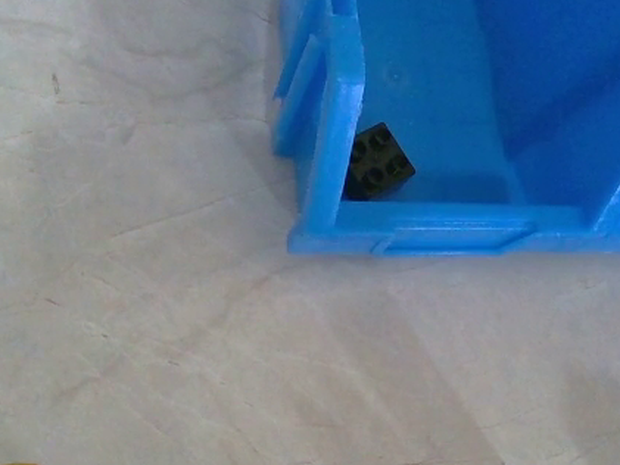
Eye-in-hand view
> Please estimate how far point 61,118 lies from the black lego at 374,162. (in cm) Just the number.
15.3
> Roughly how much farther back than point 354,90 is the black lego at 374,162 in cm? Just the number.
9.7
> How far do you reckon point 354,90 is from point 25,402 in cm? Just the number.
18.3
